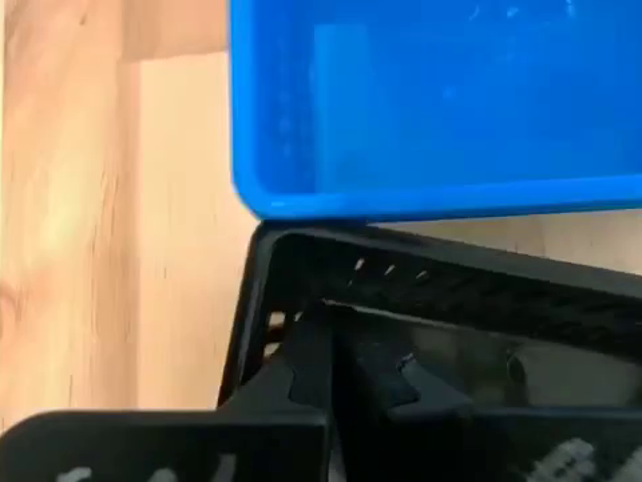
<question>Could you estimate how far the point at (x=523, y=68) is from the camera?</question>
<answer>About 148 millimetres from the camera.</answer>
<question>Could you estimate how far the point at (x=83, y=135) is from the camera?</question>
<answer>About 148 millimetres from the camera.</answer>
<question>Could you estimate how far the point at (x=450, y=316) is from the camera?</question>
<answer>About 118 millimetres from the camera.</answer>
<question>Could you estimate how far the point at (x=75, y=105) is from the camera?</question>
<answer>About 149 millimetres from the camera.</answer>
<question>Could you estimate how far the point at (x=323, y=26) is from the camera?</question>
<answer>About 150 millimetres from the camera.</answer>
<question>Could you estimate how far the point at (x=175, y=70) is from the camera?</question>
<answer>About 151 millimetres from the camera.</answer>
